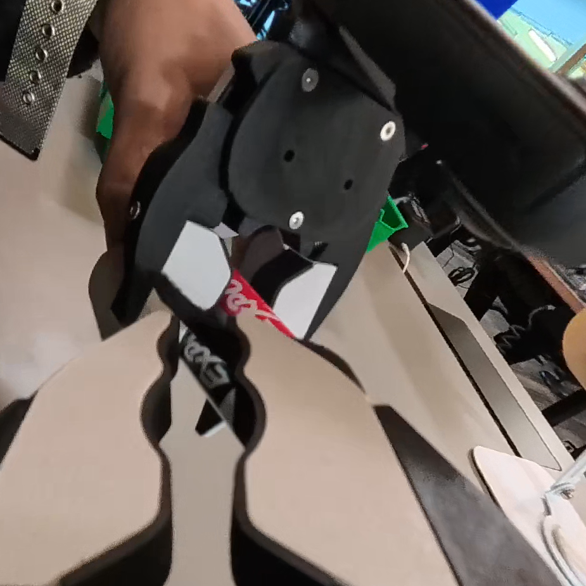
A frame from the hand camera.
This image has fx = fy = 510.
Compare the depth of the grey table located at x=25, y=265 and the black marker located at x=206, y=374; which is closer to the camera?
black marker

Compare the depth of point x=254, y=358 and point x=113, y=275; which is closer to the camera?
point x=254, y=358

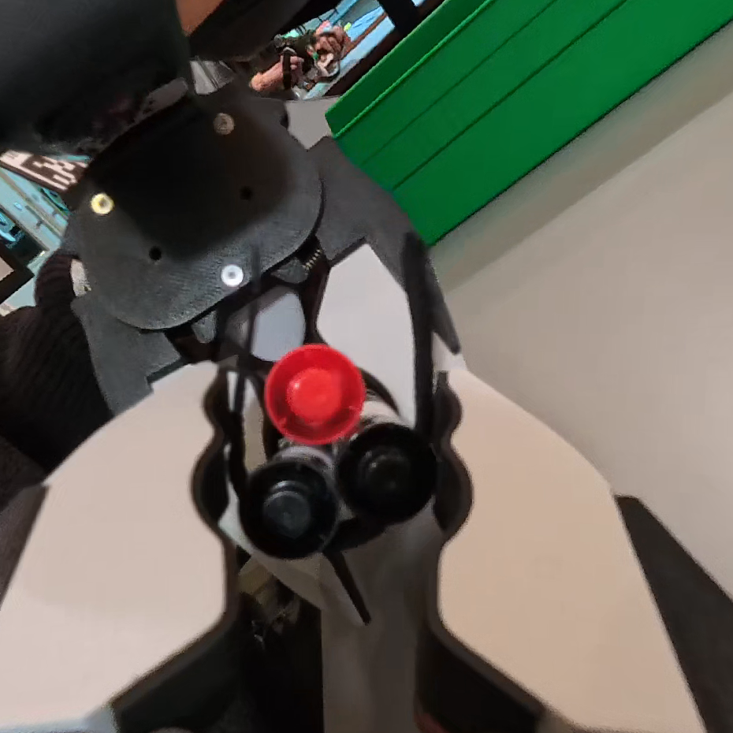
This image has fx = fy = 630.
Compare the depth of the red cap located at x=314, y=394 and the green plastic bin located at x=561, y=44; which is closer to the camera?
red cap

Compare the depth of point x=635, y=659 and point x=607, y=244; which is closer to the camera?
point x=635, y=659

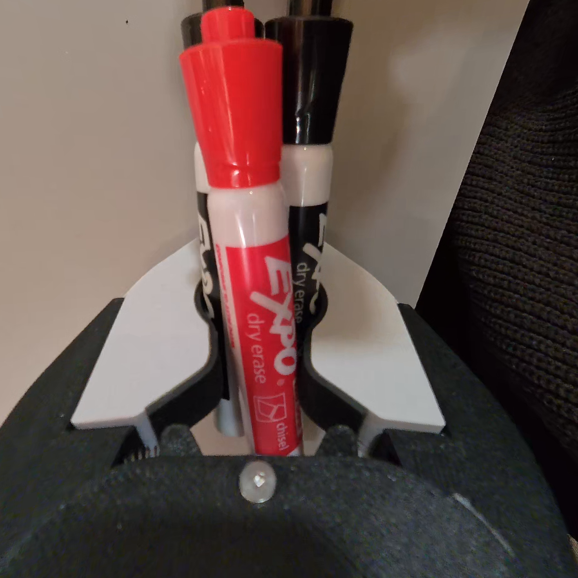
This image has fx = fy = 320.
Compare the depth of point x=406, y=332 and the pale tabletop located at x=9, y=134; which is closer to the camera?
point x=406, y=332

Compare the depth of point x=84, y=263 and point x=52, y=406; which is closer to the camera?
point x=52, y=406

